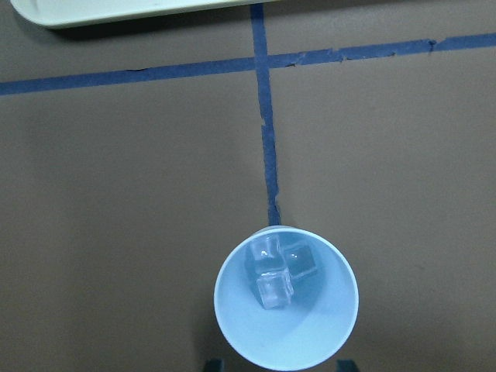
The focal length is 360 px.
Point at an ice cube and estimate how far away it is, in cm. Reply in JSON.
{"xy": [274, 284], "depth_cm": 26.2}
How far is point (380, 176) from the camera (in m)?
0.268
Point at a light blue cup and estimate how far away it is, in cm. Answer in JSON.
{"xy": [293, 337], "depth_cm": 22.0}
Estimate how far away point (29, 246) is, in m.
0.279
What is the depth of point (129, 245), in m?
0.276
